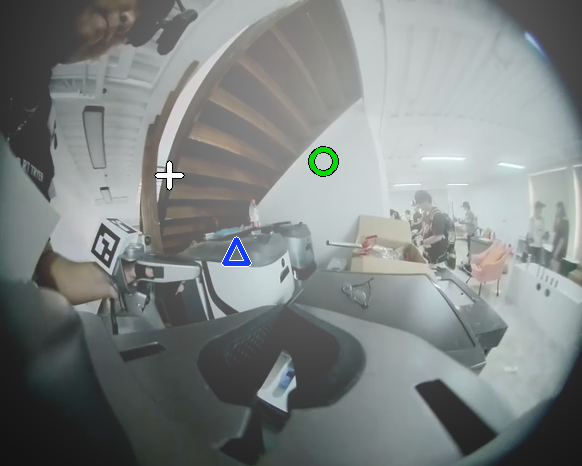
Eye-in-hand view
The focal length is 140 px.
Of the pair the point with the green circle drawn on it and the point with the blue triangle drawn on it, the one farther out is the point with the green circle drawn on it.
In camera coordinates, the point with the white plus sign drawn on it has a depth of 0.8 m.
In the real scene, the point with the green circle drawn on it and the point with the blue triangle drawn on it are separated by 1.5 m, point to point.
